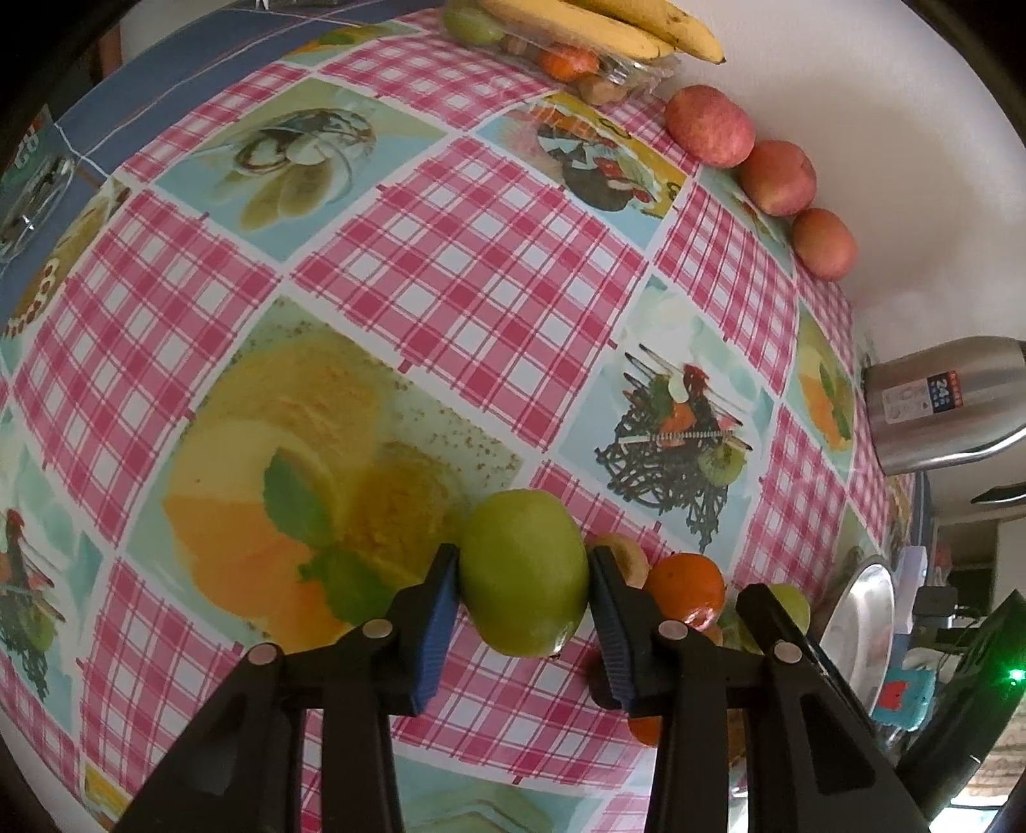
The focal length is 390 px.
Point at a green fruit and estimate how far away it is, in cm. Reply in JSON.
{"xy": [524, 580], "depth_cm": 10.0}
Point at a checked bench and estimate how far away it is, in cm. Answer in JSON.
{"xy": [474, 270], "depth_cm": 15.0}
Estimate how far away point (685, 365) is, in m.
0.185
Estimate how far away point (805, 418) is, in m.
0.224
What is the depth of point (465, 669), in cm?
12.7
